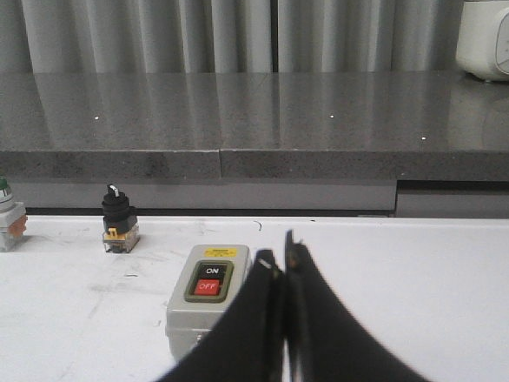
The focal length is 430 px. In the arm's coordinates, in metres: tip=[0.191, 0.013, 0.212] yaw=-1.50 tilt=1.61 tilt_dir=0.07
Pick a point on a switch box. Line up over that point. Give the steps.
Switch box: pixel (208, 300)
Going straight down, the gripper lands: below the picture
Error right in the picture ~ -0.065 m
Error up in the picture ~ 0.179 m
Picture right, in the arm's axes = (cos(yaw), sin(yaw)) = (cos(-1.50), sin(-1.50)) = (0.071, -0.997)
Picture up, in the arm's axes = (-sin(yaw), cos(yaw)) = (0.997, 0.071)
Move = error right * picture right + error up * picture up = -0.065 * (0.071, -0.997) + 0.179 * (0.997, 0.071) = (0.174, 0.078) m
Target = tip + move = (0.191, 0.013) + (0.174, 0.078) = (0.365, 0.091) m
Distance to move = sqrt(0.174**2 + 0.078**2) = 0.191 m
Lined up before the move (within 0.02 m)? 0.191 >= 0.02, so no
